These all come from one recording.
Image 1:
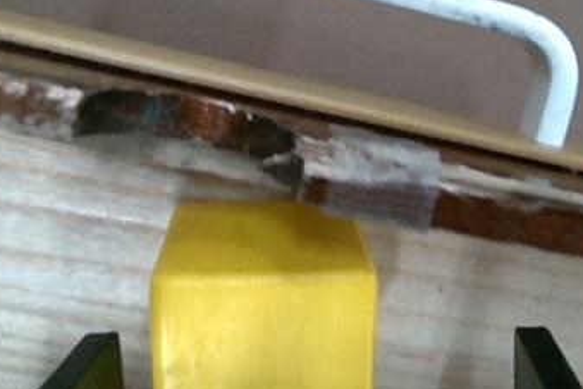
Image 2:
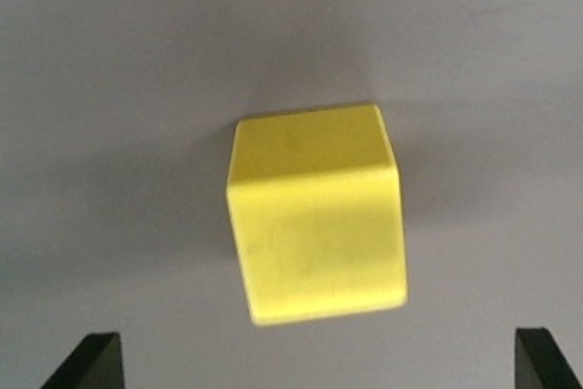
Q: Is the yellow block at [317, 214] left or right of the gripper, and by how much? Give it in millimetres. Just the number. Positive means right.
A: -2
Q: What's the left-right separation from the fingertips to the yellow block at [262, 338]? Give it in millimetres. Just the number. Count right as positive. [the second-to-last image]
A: -11
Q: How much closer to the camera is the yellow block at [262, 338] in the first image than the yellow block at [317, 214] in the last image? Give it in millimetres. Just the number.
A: 49
